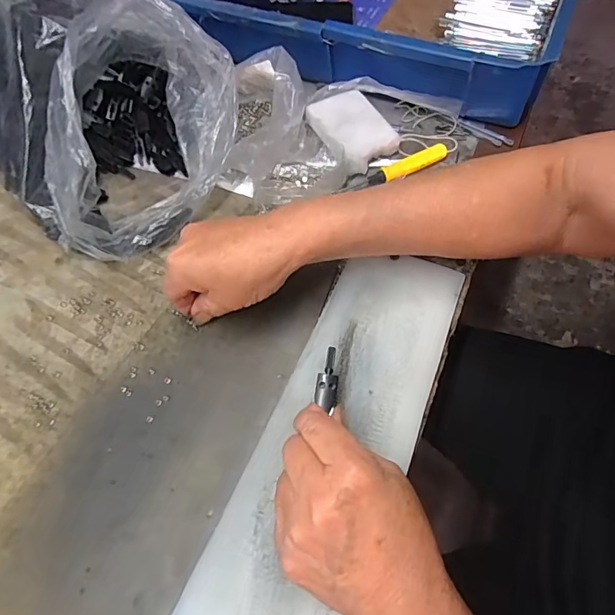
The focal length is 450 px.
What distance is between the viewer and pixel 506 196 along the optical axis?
0.27 metres

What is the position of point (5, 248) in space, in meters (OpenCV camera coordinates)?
(-0.250, -0.053, 0.416)

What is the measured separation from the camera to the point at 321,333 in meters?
0.34

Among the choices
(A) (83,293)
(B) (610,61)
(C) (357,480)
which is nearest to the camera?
(C) (357,480)

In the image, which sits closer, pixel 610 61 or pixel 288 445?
pixel 288 445

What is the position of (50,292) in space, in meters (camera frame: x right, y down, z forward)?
(-0.200, -0.015, 0.389)

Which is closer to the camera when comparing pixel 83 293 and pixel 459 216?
pixel 459 216

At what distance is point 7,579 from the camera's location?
0.30 meters

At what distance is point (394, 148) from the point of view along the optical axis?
0.41 metres

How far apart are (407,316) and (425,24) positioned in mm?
365

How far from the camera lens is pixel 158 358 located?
1.149ft

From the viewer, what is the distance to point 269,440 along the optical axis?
305 millimetres

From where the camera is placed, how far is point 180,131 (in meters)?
0.42

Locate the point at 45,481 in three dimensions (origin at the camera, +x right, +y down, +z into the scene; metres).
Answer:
(-0.159, 0.106, 0.319)

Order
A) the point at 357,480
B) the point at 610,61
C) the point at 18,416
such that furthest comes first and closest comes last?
the point at 610,61, the point at 18,416, the point at 357,480

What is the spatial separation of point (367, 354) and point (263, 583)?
5.68 inches

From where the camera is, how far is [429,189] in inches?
11.10

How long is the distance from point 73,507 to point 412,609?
210 millimetres

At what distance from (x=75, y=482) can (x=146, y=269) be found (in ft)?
0.53

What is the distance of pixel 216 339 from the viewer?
35.3 centimetres

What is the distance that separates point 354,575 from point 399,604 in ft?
0.08

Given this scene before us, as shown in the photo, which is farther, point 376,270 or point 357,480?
point 376,270

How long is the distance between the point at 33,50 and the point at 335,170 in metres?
0.27
